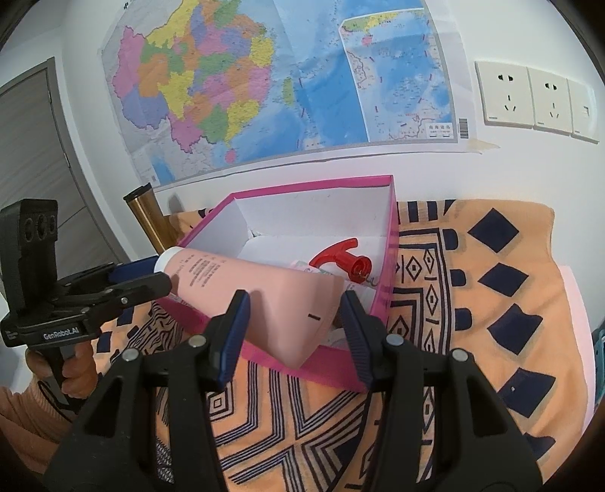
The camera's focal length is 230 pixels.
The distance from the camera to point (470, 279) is 23.2 cm.
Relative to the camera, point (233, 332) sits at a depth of 8.3 cm.
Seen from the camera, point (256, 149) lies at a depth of 40.1 cm.
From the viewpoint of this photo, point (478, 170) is 23.7 cm away.
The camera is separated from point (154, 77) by 39.1 cm.
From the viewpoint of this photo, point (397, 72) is 22.0 cm away.
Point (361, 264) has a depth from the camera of 28.7 cm.
